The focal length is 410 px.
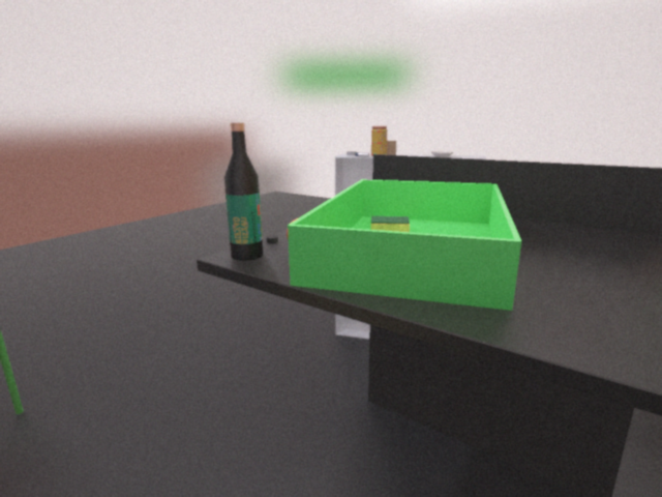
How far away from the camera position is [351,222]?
1.193 metres

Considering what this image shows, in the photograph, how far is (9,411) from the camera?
6.033 ft

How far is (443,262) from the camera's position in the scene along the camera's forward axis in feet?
2.310

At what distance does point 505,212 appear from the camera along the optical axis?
33.48 inches

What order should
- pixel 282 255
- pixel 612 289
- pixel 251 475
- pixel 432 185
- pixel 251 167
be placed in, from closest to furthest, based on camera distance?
pixel 612 289, pixel 251 167, pixel 282 255, pixel 432 185, pixel 251 475

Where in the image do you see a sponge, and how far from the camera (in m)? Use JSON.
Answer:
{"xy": [390, 224], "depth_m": 1.135}

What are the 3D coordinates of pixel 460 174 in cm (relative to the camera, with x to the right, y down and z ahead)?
(43.1, -24.5, 137.7)

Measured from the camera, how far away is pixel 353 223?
1218mm

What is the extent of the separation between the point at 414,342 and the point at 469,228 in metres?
0.637

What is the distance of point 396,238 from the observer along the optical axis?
28.20 inches

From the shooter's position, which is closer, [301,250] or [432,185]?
[301,250]

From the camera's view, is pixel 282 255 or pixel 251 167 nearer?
pixel 251 167

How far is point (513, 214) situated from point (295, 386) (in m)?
1.266

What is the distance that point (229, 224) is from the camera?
36.94 inches

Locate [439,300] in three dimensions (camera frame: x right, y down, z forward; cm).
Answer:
(18.9, 9.1, 72.6)

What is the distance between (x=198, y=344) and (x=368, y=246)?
6.268 ft

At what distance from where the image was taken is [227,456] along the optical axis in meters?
1.583

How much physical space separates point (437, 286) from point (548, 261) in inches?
14.31

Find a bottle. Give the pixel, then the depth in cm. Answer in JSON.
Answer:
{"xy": [242, 201], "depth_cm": 90.7}
